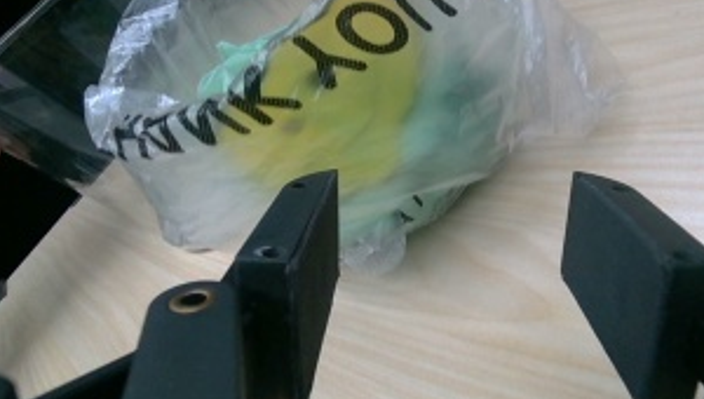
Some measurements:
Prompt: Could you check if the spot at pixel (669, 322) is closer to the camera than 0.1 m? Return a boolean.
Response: True

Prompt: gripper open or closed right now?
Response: The gripper is open.

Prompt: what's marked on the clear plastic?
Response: Bold black lettering

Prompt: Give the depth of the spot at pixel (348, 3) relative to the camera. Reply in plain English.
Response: It's 0.146 m away.

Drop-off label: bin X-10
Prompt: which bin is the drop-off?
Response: Bin X-10

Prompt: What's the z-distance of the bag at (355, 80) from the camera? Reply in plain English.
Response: Maybe 0.157 m.

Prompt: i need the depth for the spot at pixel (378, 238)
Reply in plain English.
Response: 0.202 m.

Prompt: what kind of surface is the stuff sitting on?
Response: It's on a light surface with a wood-grain look.

